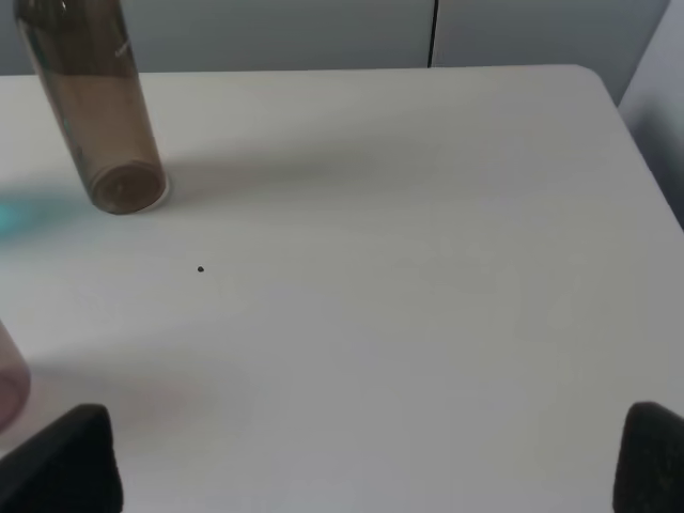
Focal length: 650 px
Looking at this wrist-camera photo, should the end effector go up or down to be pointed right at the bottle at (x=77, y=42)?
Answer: For the fingers to point right at the bottle at (x=77, y=42), the wrist-cam view says move up.
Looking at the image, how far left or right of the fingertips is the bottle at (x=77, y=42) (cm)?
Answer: Measured left/right from the fingertips, the bottle at (x=77, y=42) sits 15.5 cm to the left.
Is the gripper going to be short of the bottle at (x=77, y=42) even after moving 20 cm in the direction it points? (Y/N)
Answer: Y
